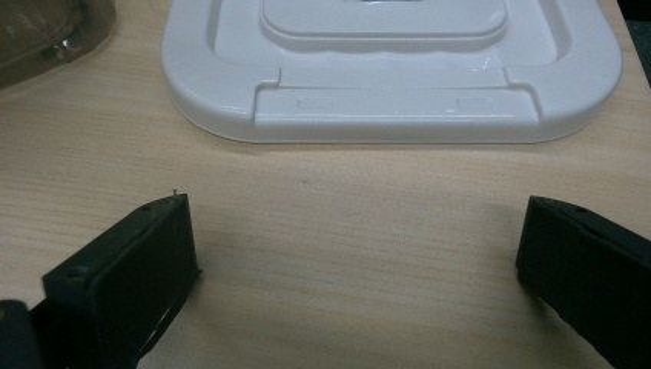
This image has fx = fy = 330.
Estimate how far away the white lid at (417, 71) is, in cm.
11.2
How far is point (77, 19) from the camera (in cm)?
13.9
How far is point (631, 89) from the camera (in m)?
0.127
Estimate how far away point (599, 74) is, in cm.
11.2
